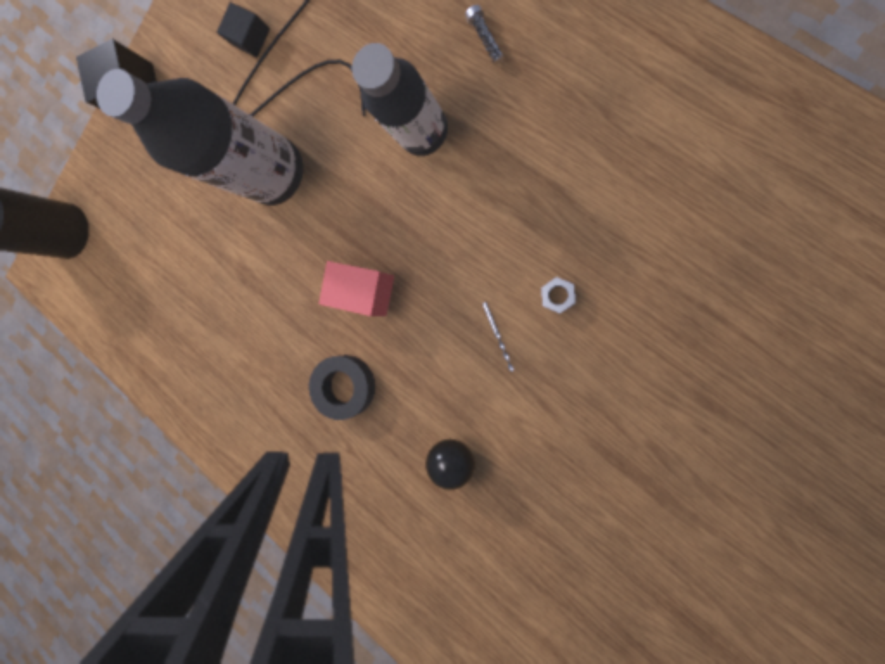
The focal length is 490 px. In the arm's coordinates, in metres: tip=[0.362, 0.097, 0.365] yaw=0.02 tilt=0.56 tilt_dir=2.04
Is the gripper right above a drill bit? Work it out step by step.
Drill bit: pixel (496, 334)
Spot straight below the gripper: (497, 357)
Error right in the image ≈ -0.001 m
Error up in the image ≈ 0.020 m
Image right, in the arm's axes = (cos(yaw), sin(yaw)) = (cos(0.02), sin(0.02)) = (1.000, 0.020)
Image up, in the arm's axes = (-sin(yaw), cos(yaw)) = (-0.020, 1.000)
Move = error right × image right + error up × image up = -0.001 × (1.000, 0.020) + 0.020 × (-0.020, 1.000) = (-0.001, 0.020) m
Goal = tip + move = (0.362, 0.097) + (-0.001, 0.020) = (0.361, 0.117) m
Distance to move = √((-0.001)² + 0.020²) = 0.02002 m
Lined up (within 0.02 m)? 0.02002 ≥ 0.02, so no
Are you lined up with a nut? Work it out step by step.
Nut: pixel (559, 284)
Spot straight below the gripper: (497, 357)
Error right in the image ≈ 0.051 m
Error up in the image ≈ 0.063 m
Image right, in the arm's axes = (cos(yaw), sin(yaw)) = (cos(0.02), sin(0.02)) = (1.000, 0.020)
Image up, in the arm's axes = (-sin(yaw), cos(yaw)) = (-0.020, 1.000)
Move = error right × image right + error up × image up = 0.051 × (1.000, 0.020) + 0.063 × (-0.020, 1.000) = (0.050, 0.064) m
Goal = tip + move = (0.362, 0.097) + (0.050, 0.064) = (0.412, 0.161) m
Distance to move = √(0.050² + 0.064²) = 0.081 m
Lined up (within 0.02 m)? 0.081 ≥ 0.02, so no
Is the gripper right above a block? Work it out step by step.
Block: pixel (356, 289)
Spot straight below the gripper: (497, 357)
Error right in the image ≈ -0.117 m
Error up in the image ≈ 0.057 m
Image right, in the arm's axes = (cos(yaw), sin(yaw)) = (cos(0.02), sin(0.02)) = (1.000, 0.020)
Image up, in the arm's axes = (-sin(yaw), cos(yaw)) = (-0.020, 1.000)
Move = error right × image right + error up × image up = -0.117 × (1.000, 0.020) + 0.057 × (-0.020, 1.000) = (-0.118, 0.055) m
Goal = tip + move = (0.362, 0.097) + (-0.118, 0.055) = (0.244, 0.152) m
Distance to move = √((-0.118)² + 0.055²) = 0.130 m
Lined up (within 0.02 m)? 0.130 ≥ 0.02, so no
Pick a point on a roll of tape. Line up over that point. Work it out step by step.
Roll of tape: pixel (327, 395)
Spot straight below the gripper: (497, 357)
Error right in the image ≈ -0.158 m
Error up in the image ≈ -0.040 m
Image right, in the arm's axes = (cos(yaw), sin(yaw)) = (cos(0.02), sin(0.02)) = (1.000, 0.020)
Image up, in the arm's axes = (-sin(yaw), cos(yaw)) = (-0.020, 1.000)
Move = error right × image right + error up × image up = -0.158 × (1.000, 0.020) + (-0.040) × (-0.020, 1.000) = (-0.157, -0.043) m
Goal = tip + move = (0.362, 0.097) + (-0.157, -0.043) = (0.205, 0.054) m
Distance to move = √((-0.157)² + (-0.043)²) = 0.163 m
Already lined up (within 0.02 m)? 0.163 ≥ 0.02, so no
